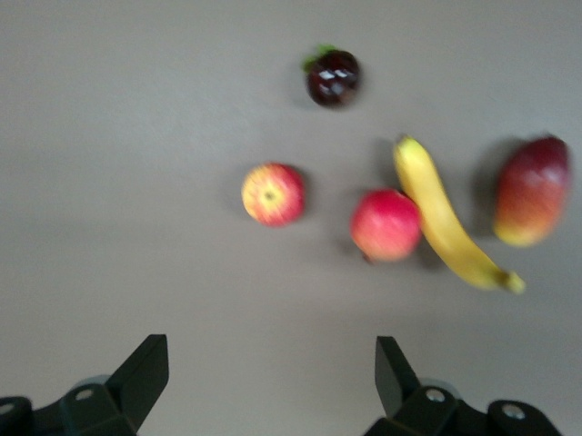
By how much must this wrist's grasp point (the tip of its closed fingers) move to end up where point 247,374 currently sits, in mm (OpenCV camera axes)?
(-56, 157, 340)

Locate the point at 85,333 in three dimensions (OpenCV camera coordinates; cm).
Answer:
(-30.9, 16.6, 51.6)

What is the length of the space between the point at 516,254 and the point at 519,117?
166mm

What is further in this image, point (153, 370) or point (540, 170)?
point (540, 170)

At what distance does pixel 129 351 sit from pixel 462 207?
502 mm

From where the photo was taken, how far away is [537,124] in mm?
404

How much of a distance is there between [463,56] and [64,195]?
535 millimetres

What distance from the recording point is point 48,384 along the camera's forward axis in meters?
0.54

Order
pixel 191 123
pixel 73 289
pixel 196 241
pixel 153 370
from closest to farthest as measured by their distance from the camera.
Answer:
pixel 153 370, pixel 191 123, pixel 196 241, pixel 73 289

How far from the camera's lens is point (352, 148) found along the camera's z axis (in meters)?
0.43

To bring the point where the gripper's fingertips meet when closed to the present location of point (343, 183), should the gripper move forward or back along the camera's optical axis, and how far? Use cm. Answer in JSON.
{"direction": "forward", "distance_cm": 27.6}

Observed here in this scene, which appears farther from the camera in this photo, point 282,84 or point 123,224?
point 123,224

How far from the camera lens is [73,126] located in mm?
457

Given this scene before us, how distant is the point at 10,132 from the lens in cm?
46.6

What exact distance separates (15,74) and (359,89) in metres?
0.44

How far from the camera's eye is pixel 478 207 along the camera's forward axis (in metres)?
0.43

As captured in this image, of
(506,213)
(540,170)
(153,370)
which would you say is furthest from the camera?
(506,213)

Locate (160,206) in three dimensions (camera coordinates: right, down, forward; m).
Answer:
(-0.177, -0.020, 0.468)

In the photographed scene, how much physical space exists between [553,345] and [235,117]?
501mm

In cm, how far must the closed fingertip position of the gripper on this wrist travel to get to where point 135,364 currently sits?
6.3

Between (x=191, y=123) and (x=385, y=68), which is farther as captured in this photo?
(x=191, y=123)

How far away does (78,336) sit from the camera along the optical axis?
0.52 metres

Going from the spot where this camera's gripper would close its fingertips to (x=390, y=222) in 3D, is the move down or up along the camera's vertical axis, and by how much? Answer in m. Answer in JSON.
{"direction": "up", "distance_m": 0.062}

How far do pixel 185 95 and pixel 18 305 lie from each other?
0.40m

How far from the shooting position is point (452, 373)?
0.47 metres

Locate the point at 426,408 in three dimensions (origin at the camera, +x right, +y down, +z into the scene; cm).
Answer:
(3.8, 5.3, 9.9)

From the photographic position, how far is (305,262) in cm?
46.4
